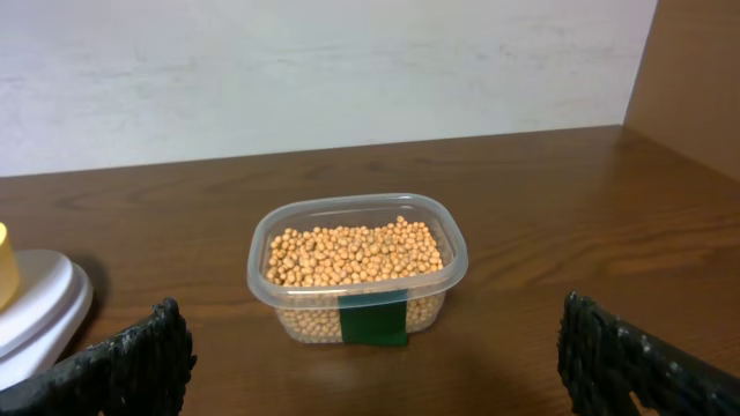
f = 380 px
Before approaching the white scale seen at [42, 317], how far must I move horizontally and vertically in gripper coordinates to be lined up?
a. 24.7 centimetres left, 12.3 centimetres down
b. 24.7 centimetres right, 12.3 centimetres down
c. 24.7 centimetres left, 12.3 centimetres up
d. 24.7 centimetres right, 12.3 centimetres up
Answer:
a
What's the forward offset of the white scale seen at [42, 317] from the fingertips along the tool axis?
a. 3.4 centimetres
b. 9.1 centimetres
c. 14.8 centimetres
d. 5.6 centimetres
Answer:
c
